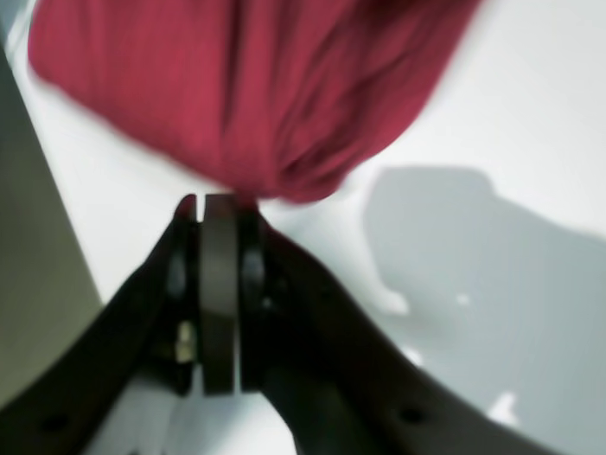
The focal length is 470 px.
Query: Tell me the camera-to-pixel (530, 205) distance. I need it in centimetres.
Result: 16.7 cm
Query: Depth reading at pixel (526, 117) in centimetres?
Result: 16.6 cm
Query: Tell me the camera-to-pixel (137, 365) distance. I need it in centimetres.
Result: 6.5 cm
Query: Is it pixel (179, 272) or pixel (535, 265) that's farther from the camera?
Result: pixel (535, 265)
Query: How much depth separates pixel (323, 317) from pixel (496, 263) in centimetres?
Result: 9.5 cm
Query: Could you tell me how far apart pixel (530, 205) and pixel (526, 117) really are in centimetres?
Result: 2.8 cm
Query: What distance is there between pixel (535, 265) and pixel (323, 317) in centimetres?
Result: 11.4 cm
